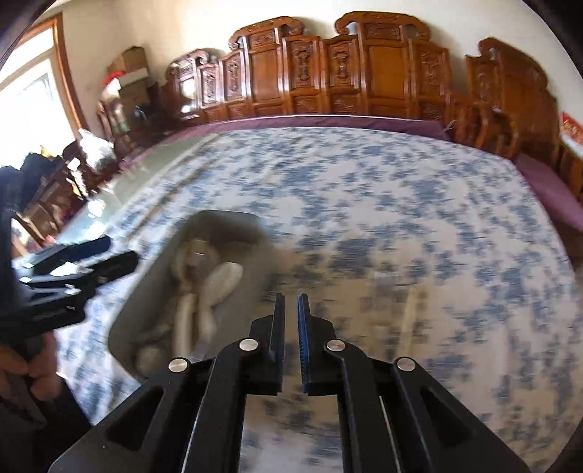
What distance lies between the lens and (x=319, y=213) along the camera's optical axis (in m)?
0.32

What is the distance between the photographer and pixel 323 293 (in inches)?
8.92

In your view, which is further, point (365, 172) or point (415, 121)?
point (415, 121)

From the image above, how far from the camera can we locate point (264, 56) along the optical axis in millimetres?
1055

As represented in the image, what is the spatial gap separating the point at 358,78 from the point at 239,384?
4.307ft

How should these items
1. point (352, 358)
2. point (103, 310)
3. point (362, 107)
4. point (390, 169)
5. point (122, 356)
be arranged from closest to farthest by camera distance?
point (352, 358)
point (122, 356)
point (103, 310)
point (390, 169)
point (362, 107)

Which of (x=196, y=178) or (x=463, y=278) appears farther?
(x=196, y=178)

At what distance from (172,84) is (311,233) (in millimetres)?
1952

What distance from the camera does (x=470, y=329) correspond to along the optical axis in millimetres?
161

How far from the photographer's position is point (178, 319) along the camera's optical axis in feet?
0.65

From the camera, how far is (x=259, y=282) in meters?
0.22

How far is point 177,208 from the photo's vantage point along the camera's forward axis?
0.40m

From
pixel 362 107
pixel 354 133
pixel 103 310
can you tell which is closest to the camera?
pixel 103 310

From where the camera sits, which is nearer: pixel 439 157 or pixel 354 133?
pixel 439 157

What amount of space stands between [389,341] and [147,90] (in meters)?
2.34

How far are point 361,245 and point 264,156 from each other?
34.2cm

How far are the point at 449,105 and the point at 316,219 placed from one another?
1.09 metres

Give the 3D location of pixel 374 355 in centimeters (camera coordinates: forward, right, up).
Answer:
(17.0, 7.4, -10.5)

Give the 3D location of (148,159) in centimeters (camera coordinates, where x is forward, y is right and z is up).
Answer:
(74.4, -57.5, 31.7)

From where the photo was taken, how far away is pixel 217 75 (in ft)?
4.03

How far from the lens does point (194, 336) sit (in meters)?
0.19

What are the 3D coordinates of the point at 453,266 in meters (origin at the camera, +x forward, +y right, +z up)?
(0.219, 0.194, -0.033)

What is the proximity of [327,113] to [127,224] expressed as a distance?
1.14m
